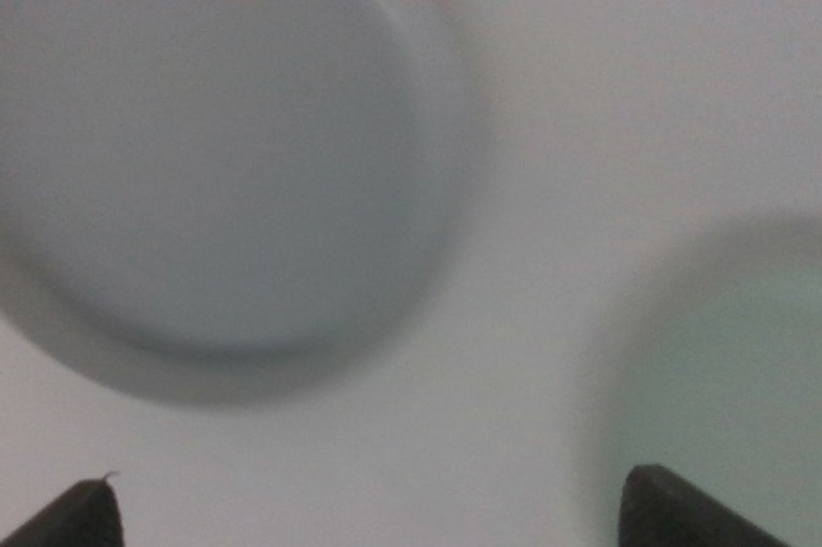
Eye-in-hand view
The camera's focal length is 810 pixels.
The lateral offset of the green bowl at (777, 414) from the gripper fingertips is 0.168 m right.
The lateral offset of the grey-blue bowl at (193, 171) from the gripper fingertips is 0.057 m left.
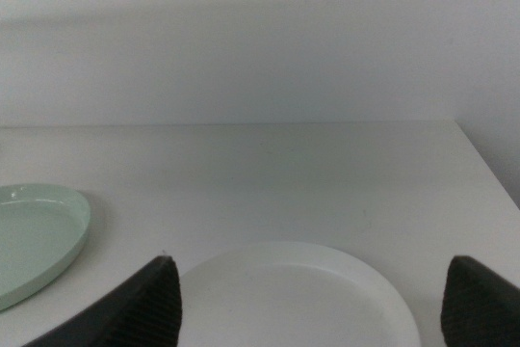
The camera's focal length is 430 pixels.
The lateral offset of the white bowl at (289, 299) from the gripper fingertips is 0.005 m left.
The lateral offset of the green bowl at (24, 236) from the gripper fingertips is 0.255 m left.
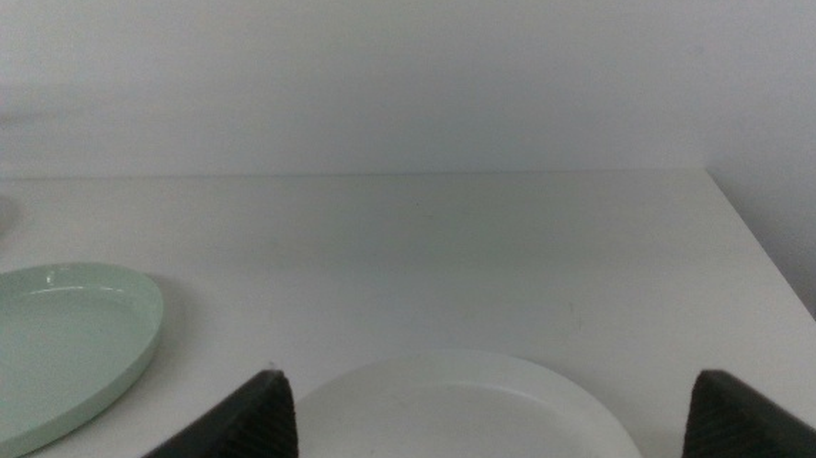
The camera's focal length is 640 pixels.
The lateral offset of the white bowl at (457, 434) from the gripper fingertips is 0.005 m left.
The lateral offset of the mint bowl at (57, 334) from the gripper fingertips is 0.263 m left.
